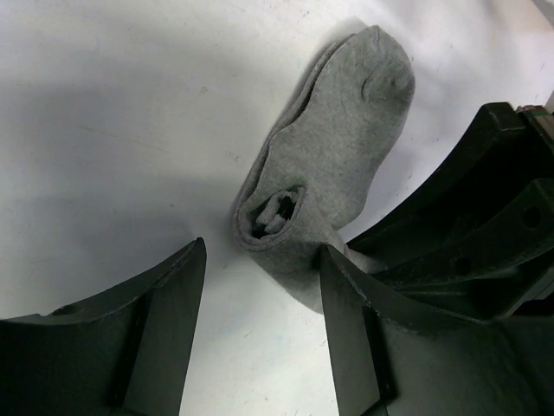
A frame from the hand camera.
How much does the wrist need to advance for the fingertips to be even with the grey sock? 6 cm
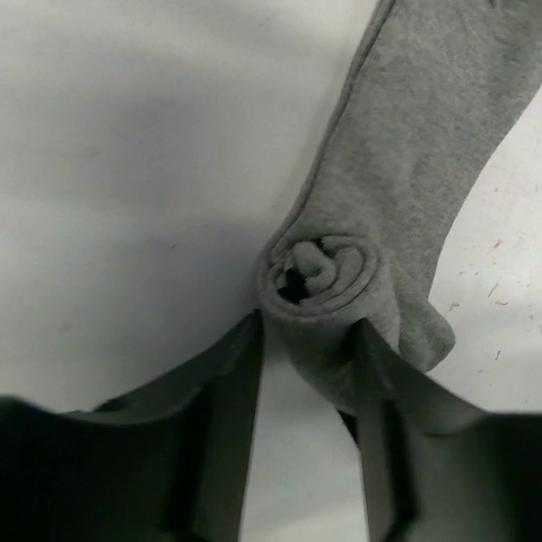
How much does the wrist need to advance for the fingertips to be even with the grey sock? 8 cm
